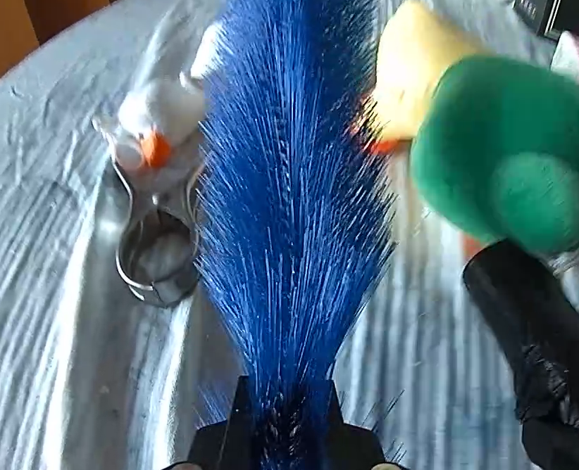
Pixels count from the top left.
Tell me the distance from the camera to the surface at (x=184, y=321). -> 0.241 metres
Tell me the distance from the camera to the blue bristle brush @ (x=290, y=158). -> 0.123 metres
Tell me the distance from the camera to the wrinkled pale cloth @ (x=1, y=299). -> 0.252 metres
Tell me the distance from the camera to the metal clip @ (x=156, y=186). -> 0.302 metres
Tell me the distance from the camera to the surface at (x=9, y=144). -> 0.358 metres
